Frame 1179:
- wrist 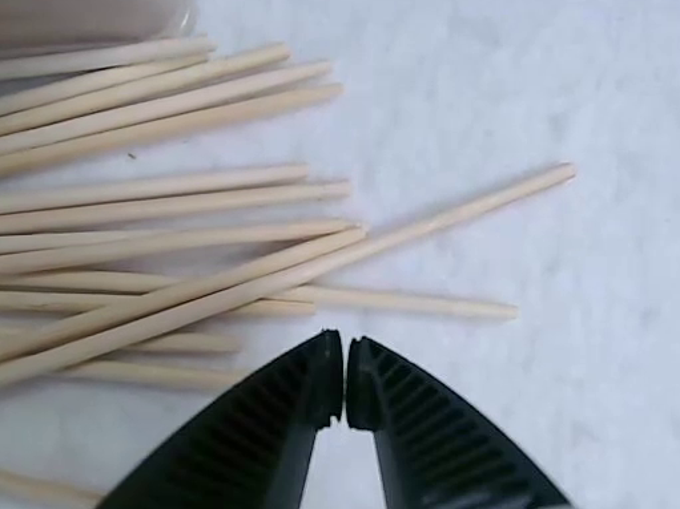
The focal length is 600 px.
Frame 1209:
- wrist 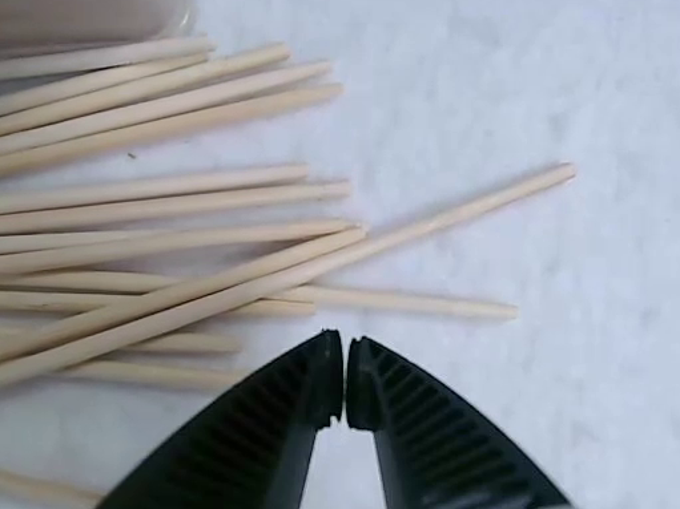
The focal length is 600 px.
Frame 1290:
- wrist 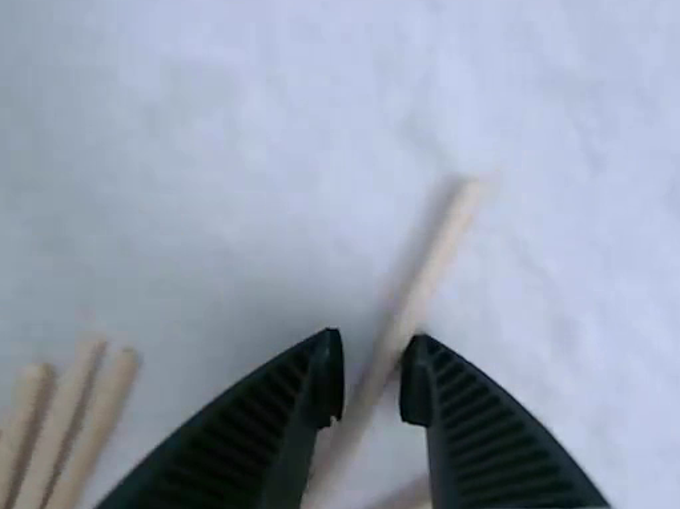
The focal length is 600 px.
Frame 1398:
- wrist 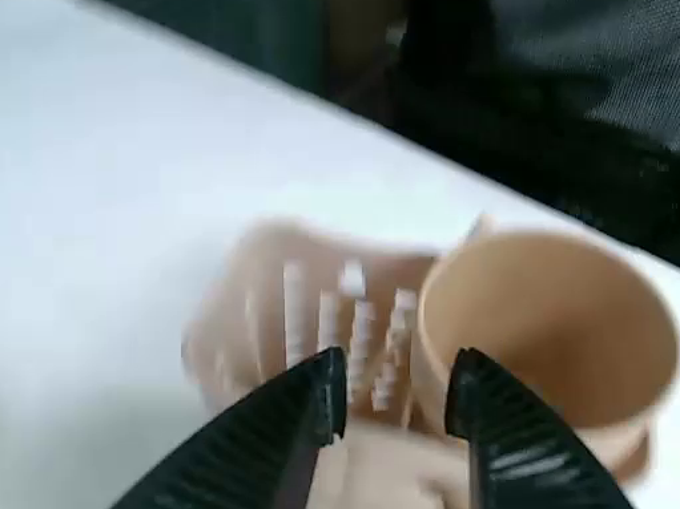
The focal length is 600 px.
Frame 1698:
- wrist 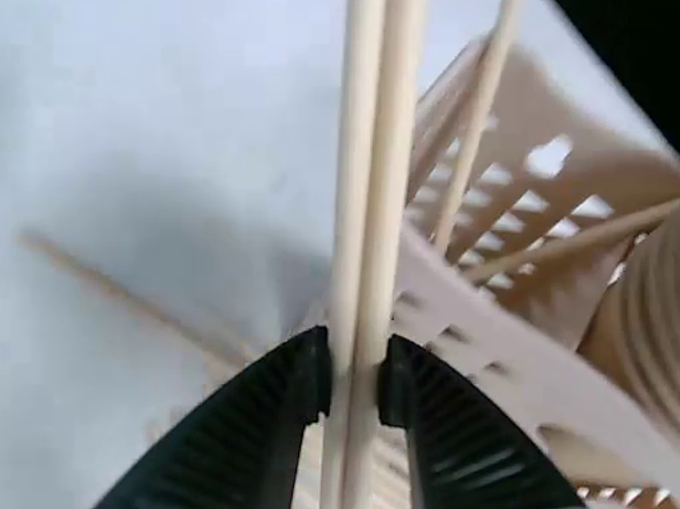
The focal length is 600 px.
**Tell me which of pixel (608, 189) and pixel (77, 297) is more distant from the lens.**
pixel (77, 297)

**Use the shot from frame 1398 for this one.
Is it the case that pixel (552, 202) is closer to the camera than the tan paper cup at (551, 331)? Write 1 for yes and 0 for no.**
0

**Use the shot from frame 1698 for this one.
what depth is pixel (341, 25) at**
36.9 centimetres

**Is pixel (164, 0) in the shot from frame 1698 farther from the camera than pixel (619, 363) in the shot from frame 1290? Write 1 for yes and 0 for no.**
1

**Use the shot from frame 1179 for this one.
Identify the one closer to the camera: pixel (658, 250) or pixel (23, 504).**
pixel (23, 504)

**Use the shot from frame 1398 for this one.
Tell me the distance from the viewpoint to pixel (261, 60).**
107.9 centimetres

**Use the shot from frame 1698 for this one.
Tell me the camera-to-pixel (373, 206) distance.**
11.9 centimetres

